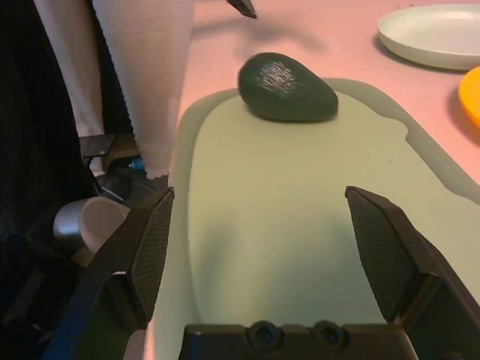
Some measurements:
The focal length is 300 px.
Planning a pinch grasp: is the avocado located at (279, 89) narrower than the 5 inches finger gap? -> Yes
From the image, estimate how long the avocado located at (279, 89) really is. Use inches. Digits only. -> 3.1
